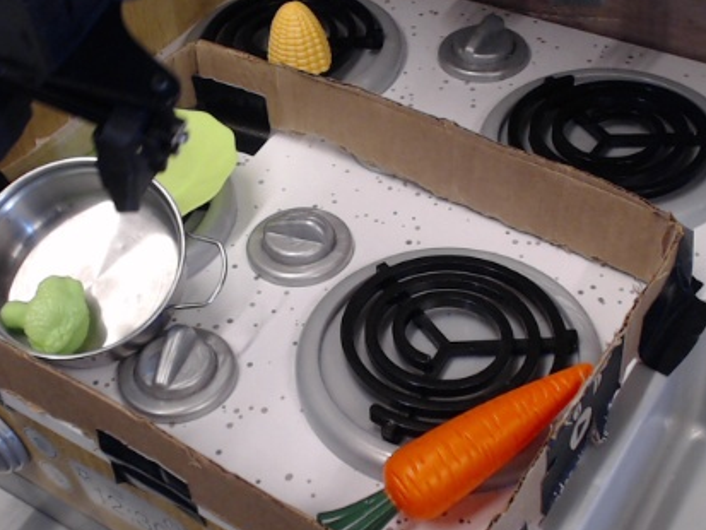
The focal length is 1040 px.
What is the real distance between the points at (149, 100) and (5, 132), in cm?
9.1
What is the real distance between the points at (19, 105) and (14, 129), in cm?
0.9
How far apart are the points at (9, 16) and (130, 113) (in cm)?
4.7
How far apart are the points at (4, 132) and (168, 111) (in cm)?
8.8
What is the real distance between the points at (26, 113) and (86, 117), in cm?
5.8
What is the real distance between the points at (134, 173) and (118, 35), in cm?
4.5
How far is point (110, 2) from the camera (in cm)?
33.8
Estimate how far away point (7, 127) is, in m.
0.384
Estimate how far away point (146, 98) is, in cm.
32.2
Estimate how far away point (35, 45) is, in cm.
31.2
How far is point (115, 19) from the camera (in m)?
0.337
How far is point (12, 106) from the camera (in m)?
0.382
